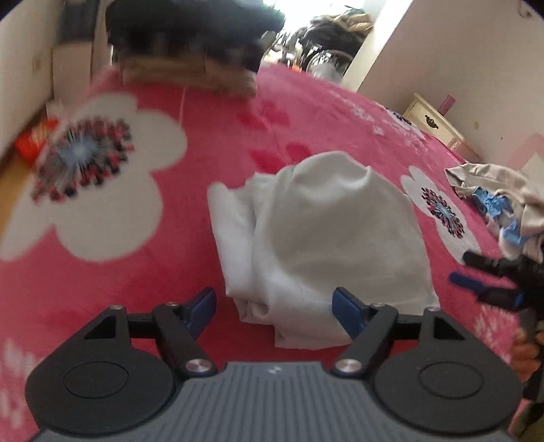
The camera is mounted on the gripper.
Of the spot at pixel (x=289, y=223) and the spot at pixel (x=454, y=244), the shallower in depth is the spot at pixel (x=289, y=223).
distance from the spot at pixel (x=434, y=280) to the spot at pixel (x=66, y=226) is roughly 40.0 centimetres
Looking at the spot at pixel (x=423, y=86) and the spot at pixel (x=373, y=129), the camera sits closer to the spot at pixel (x=373, y=129).
